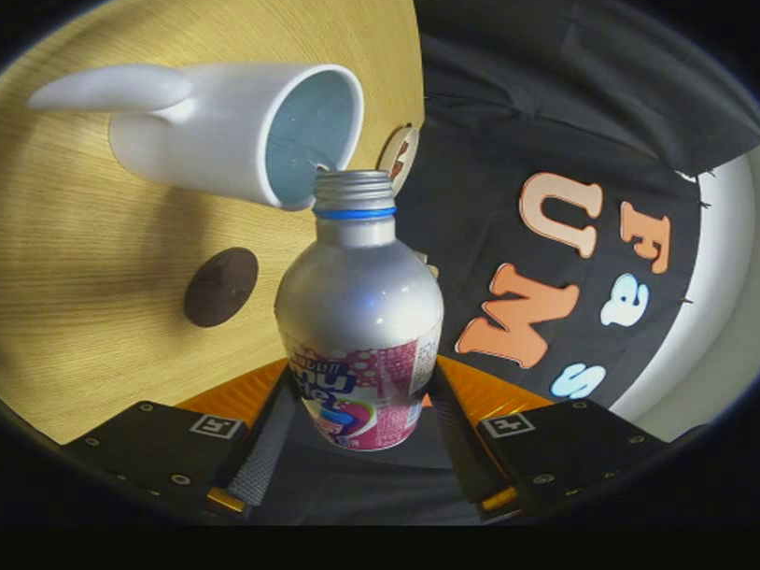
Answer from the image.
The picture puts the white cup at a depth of 8.3 centimeters.
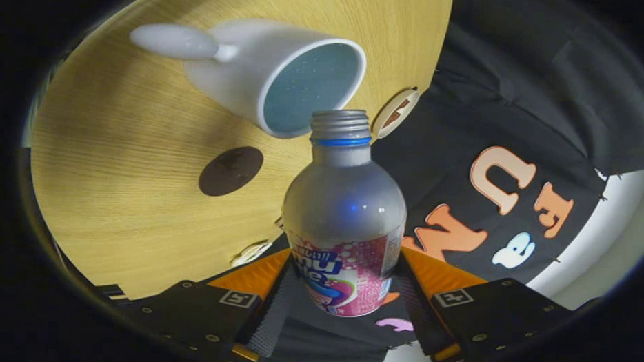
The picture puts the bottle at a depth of 9.7 centimeters.
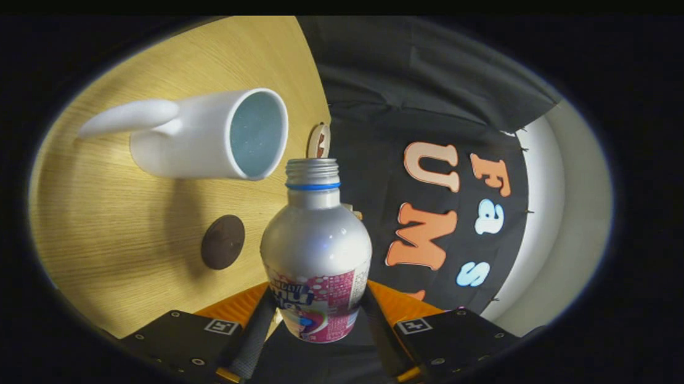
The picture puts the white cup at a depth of 8.3 centimeters.
